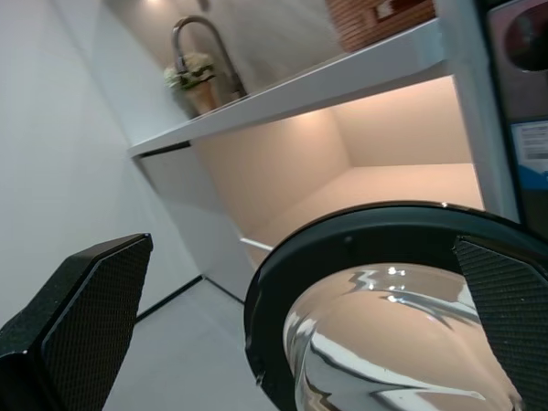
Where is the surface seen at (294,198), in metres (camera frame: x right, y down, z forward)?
(0.063, -0.022, 1.134)

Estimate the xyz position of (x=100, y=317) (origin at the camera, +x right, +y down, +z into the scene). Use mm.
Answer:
(-39, 25, 80)

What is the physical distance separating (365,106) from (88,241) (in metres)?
1.223

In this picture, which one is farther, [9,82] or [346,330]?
[9,82]

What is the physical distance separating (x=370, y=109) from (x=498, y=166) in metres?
0.768

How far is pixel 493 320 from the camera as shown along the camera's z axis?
3.72 inches

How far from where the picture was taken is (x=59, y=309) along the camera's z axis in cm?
6.9

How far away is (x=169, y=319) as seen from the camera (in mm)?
1570

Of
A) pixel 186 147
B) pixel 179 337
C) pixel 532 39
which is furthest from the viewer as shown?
pixel 179 337

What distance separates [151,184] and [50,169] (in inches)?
15.49

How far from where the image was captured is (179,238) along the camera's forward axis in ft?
5.570

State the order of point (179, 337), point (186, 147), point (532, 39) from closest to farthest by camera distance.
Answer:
point (532, 39) → point (186, 147) → point (179, 337)

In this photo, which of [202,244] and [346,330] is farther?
[202,244]

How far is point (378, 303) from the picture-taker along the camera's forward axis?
0.371 meters

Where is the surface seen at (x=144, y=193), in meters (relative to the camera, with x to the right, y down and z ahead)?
(-0.575, -0.055, 1.581)

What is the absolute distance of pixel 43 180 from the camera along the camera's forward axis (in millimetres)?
1373

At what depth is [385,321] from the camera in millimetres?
372

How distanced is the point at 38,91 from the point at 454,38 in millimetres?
1479

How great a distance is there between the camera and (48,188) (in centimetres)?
138.5

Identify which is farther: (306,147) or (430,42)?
(306,147)

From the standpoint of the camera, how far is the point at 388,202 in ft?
1.214

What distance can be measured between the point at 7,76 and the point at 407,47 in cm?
147.5

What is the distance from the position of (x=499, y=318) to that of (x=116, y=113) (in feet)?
5.293
